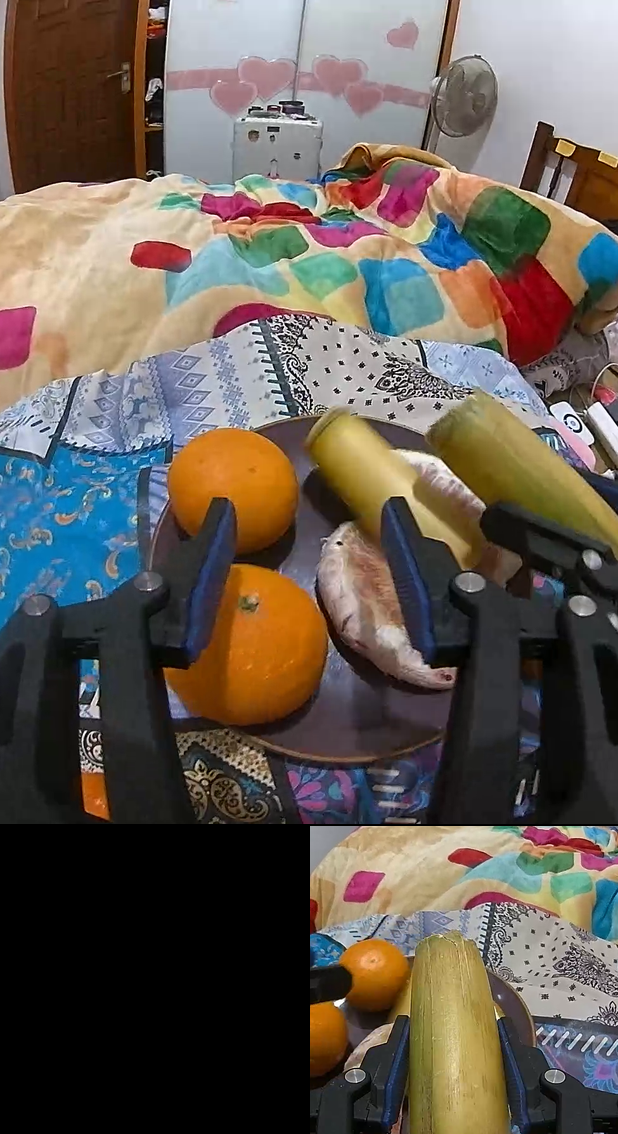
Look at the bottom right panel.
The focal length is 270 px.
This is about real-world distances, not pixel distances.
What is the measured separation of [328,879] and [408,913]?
0.314 meters

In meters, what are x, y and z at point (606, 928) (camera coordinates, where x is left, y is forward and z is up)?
(-0.226, 0.388, 0.078)

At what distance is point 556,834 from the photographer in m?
0.722

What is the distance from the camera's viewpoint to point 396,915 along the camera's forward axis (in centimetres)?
43.9

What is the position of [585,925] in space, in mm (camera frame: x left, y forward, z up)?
(-185, 384, 80)

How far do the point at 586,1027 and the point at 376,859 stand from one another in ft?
1.880

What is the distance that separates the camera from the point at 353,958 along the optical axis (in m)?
0.211

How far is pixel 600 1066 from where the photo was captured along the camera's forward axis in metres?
0.172

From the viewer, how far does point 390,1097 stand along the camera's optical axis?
74 millimetres

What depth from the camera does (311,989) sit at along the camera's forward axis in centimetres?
11.1

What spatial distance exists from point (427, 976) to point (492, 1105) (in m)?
0.059

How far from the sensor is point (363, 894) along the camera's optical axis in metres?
0.509

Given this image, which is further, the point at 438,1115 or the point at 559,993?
the point at 559,993

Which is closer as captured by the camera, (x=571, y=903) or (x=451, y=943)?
(x=451, y=943)

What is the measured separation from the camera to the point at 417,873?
49.7cm

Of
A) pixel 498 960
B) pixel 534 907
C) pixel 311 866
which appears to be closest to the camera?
pixel 498 960

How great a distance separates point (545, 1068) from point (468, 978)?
4.8cm

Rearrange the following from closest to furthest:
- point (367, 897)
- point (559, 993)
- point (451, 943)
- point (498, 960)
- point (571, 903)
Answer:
1. point (451, 943)
2. point (559, 993)
3. point (498, 960)
4. point (571, 903)
5. point (367, 897)

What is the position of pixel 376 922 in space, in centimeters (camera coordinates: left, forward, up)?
(15.2, 45.1, 9.7)

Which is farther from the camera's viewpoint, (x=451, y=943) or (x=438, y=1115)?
(x=451, y=943)

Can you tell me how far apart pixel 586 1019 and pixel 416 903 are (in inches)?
14.30

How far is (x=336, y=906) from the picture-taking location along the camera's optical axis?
1.783 feet

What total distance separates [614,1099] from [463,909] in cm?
35.4
